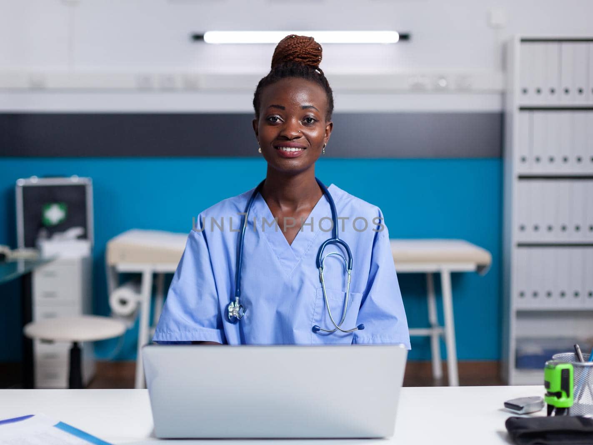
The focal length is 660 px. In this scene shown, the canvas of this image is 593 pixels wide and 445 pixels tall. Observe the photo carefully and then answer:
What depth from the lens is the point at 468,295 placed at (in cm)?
359

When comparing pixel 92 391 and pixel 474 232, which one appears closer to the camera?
pixel 92 391

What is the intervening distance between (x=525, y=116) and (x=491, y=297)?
971 mm

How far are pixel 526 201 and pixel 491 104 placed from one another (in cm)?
55

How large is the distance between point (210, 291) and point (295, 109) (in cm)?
41

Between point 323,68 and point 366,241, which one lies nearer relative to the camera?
point 366,241

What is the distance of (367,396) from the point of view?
37.0 inches

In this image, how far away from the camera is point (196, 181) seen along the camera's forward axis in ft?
11.5

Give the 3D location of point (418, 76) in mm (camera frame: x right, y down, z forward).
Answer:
(629, -754, 3422)

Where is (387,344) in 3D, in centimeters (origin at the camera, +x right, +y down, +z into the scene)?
(13, 17, 92)

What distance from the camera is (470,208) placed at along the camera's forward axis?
3.53m

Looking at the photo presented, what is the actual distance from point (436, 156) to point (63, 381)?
221 cm

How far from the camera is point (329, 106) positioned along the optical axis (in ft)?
4.73

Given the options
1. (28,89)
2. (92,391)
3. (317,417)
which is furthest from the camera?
(28,89)

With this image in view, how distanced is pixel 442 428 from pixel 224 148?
2568 millimetres

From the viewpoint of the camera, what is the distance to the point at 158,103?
11.3 ft

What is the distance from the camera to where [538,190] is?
130 inches

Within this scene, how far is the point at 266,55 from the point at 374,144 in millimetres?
732

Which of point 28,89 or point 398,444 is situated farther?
point 28,89

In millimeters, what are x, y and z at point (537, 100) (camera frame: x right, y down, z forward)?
(1202, -608, 3317)

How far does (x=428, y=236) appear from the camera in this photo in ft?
11.7

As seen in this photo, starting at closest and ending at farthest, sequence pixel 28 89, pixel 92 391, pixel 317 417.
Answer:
pixel 317 417 < pixel 92 391 < pixel 28 89

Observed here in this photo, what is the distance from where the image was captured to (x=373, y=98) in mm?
3465
